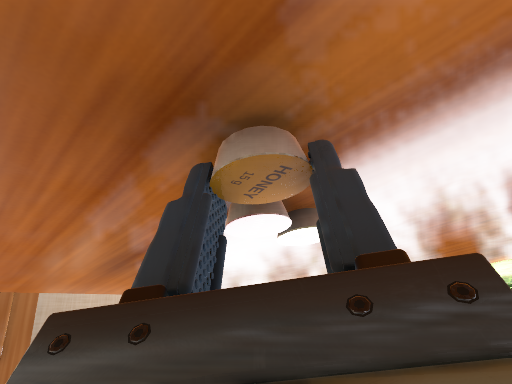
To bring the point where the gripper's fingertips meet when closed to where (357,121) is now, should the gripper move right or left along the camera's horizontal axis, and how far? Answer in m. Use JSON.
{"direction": "right", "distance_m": 0.043}

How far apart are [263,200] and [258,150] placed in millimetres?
40

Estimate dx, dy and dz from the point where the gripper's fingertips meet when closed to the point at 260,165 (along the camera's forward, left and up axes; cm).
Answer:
(-2.9, 0.2, 0.3)

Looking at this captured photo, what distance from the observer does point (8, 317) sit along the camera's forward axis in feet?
2.055

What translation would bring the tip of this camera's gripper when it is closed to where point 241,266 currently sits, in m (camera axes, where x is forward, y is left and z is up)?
(0.235, 0.022, -0.097)

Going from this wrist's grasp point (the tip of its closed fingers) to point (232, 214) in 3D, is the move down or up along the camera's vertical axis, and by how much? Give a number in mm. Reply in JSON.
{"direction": "down", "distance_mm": 21}

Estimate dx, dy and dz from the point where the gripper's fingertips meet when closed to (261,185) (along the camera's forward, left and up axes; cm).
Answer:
(-1.3, 0.2, -0.4)

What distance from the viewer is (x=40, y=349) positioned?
0.066m

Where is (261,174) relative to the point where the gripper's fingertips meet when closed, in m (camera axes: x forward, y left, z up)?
(-0.022, 0.002, 0.000)

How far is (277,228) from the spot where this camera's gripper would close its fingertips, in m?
0.075

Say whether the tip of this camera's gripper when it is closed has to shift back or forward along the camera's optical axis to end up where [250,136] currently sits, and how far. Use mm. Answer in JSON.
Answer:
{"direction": "back", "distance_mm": 28}

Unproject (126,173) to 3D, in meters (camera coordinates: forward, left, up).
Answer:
(0.167, 0.068, 0.010)

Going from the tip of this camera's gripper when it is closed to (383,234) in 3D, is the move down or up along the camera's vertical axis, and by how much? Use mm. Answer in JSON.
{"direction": "down", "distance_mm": 18}

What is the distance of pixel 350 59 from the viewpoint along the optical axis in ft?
0.376

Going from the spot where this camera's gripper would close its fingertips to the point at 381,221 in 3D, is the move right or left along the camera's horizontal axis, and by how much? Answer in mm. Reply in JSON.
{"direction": "right", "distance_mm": 31}

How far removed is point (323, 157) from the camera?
12.7 cm

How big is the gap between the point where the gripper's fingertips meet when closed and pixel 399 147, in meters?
0.078

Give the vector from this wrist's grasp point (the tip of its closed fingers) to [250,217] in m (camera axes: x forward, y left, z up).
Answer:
(0.043, 0.008, -0.023)

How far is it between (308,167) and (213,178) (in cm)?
3.9

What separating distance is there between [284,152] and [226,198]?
0.134ft
